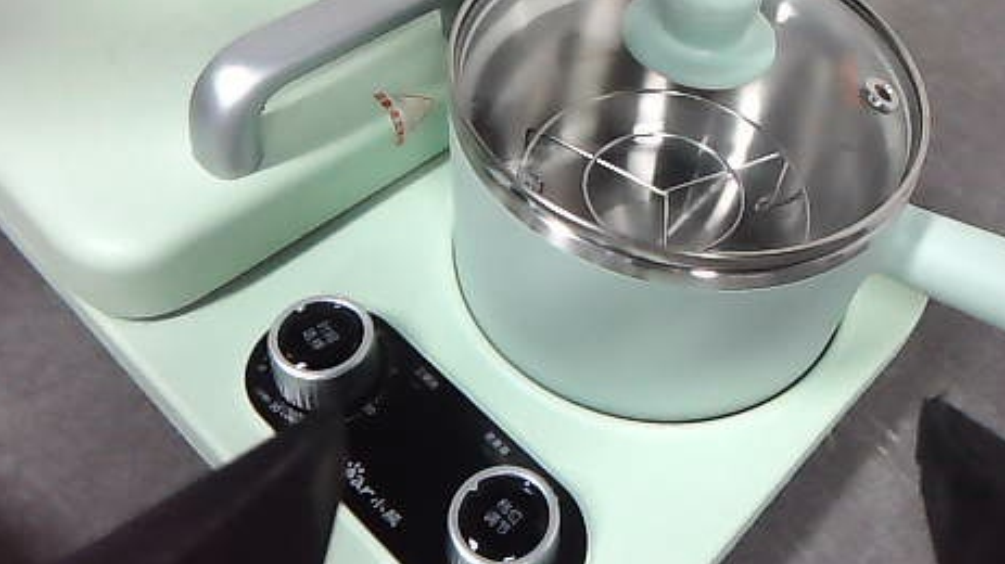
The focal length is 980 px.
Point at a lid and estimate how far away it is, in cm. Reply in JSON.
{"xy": [558, 94], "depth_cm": 36.3}
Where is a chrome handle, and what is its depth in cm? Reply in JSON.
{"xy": [313, 35], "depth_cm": 33.4}
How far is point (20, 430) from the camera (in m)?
0.36
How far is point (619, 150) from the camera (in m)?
0.37
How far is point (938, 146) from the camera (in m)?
0.53
